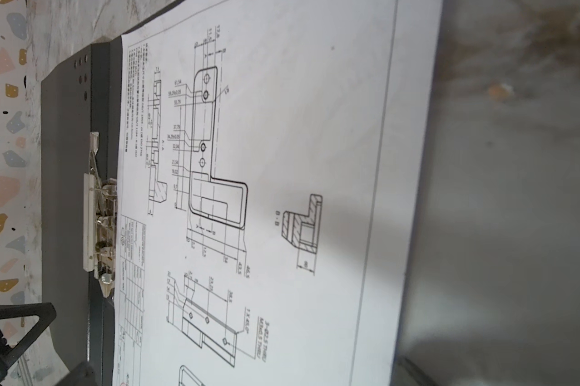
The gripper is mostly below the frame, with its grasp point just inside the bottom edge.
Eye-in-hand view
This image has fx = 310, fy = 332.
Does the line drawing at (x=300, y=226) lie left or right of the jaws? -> right
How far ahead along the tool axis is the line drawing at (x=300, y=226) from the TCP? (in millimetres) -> 39
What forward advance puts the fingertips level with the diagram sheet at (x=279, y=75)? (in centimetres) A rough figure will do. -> 7
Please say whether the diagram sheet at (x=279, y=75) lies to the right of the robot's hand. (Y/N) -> Y
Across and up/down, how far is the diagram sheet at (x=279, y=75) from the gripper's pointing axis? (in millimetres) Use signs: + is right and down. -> 15, -75
